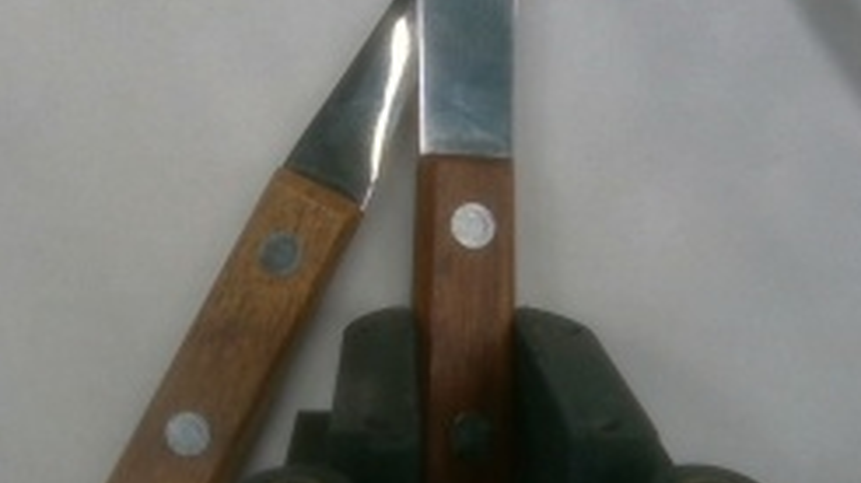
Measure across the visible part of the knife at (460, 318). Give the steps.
Real size ≈ 1.1 cm
Edges: (418, 318), (512, 318)
Size in pixels = 512 - 418 = 94 px
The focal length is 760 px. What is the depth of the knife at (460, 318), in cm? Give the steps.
Distance from the camera = focal length * real size / size in pixels = 760 * 1.1 / 94 = 8.9 cm
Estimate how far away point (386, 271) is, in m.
0.114
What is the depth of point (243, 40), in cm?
11.6
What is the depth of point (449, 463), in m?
0.086
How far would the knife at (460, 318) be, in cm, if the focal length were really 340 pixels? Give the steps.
Distance from the camera = focal length * real size / size in pixels = 340 * 1.1 / 94 = 4.0 cm
